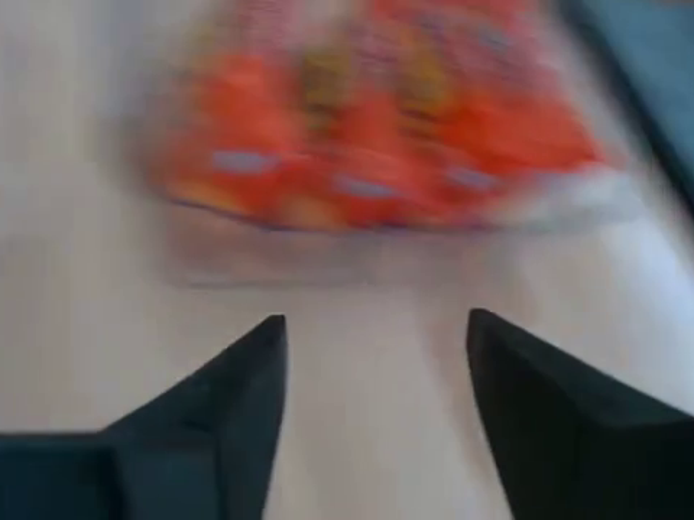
1. If I drew a straight line from the point at <382, 295> to the point at <687, 343>, how long would it be? Use m.
0.226 metres
2. Estimate depth: the point at <531, 361>. Use m.
0.079 metres
3. whether the point at <544, 358> is farther from the viewer than the point at <425, 328>
Return a boolean.
False
4. At what distance from the camera does the point at <382, 295> appear? Use m.
0.280 metres
5. Checking: how far is the point at <687, 343> from my camera right now? Use m.
0.334 metres
6. Please report the distance between the lens and the point at <191, 58>. Use m.
0.316 metres
